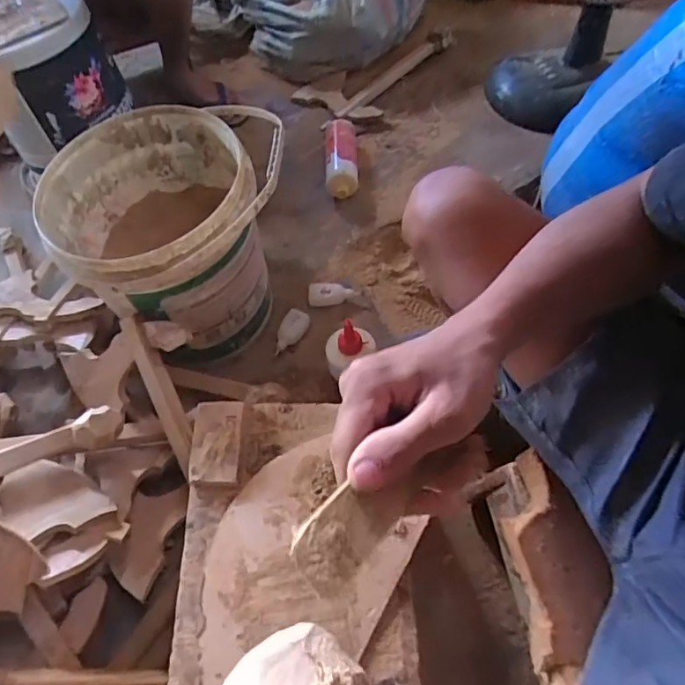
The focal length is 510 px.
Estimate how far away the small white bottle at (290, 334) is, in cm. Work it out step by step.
Edges: (303, 311), (276, 354)
Real size ~ 8.8 cm
Size in pixels = sqrt((303 - 276)**2 + (354 - 311)**2) = 51 px
Depth = focal length * real size / size in pixels = 510 * 8.8 / 51 = 88.0 cm
